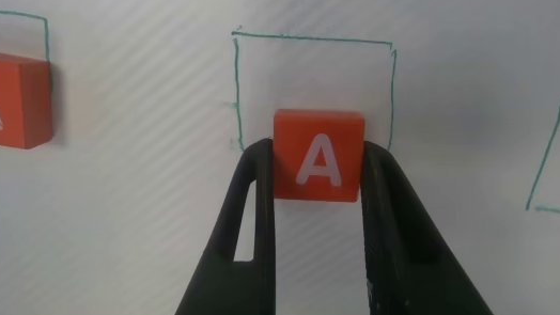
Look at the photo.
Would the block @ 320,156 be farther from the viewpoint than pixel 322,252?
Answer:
nope
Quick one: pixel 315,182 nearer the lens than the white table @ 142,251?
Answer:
yep
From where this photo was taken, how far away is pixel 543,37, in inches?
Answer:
4.7 inches
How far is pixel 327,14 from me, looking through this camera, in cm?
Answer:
12.0 centimetres
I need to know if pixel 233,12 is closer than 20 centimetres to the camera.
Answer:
yep
